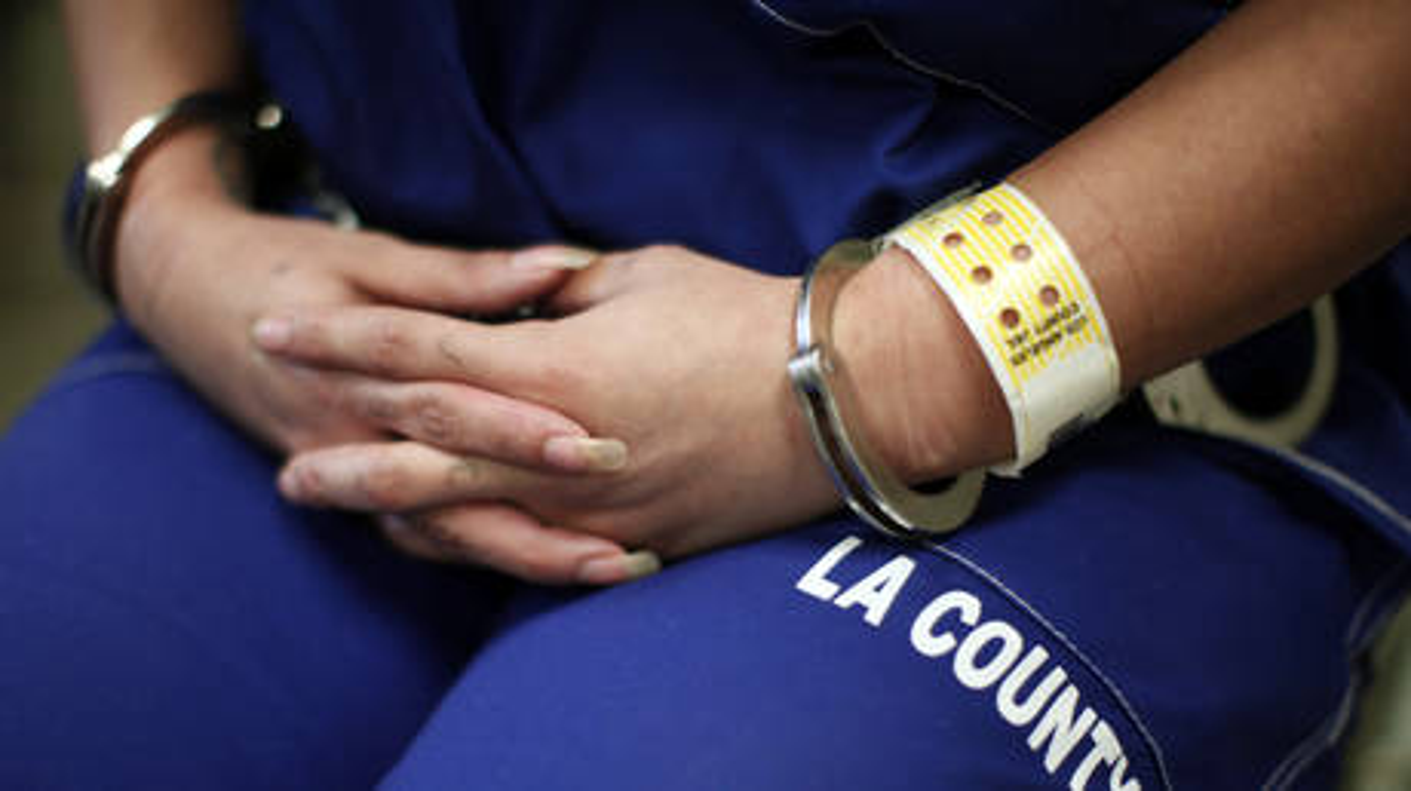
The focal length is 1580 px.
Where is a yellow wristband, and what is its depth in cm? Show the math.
Pixel: (1022, 311)
Endpoints: (961, 200), (1081, 424)
Size in the image = sqrt((1081 - 961)^2 + (424 - 200)^2) = 254 px
True size: about 6.0 cm
Distance = focal length * true size / size in the image = 1580 * 6.0 / 254 = 37.3 cm
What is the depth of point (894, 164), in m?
0.41
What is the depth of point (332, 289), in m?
0.46
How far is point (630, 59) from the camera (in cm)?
43.2
